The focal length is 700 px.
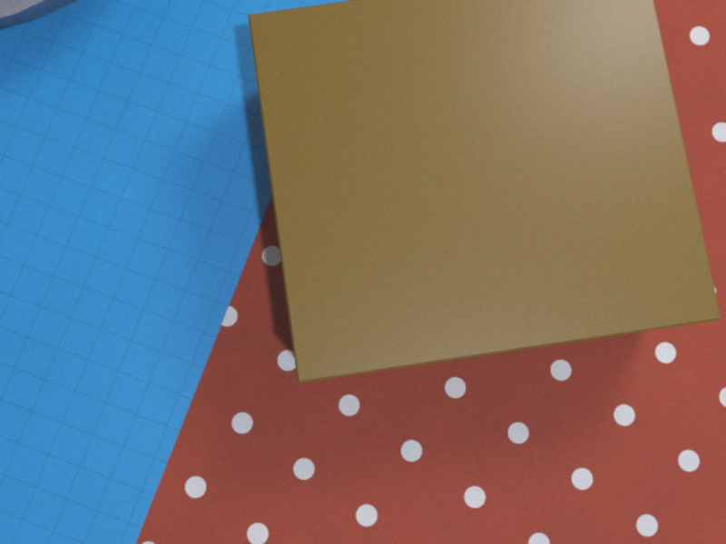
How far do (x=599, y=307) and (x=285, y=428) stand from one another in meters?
0.148

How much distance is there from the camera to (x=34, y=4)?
0.958 ft

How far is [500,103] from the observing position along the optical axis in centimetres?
26.4

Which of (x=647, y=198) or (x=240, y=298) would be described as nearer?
(x=647, y=198)

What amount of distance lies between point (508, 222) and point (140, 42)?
0.203 meters

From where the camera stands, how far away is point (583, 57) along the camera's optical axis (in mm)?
266

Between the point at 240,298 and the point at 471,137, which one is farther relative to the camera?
the point at 240,298

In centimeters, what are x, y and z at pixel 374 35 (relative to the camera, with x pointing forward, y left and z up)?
(26.7, -0.4, 9.1)

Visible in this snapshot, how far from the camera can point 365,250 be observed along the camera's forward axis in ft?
0.843

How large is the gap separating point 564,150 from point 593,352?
10.6cm

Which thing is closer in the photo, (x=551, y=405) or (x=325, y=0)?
(x=551, y=405)

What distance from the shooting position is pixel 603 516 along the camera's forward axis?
31.2 centimetres

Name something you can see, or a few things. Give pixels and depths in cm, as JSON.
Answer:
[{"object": "box", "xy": [475, 179], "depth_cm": 26.0}]

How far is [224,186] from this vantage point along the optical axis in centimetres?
32.9

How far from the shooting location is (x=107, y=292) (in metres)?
0.323

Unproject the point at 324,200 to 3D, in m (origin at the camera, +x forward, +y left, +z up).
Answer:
(0.259, 0.014, 0.027)

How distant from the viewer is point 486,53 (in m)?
0.266

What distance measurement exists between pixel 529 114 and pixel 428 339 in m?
0.093
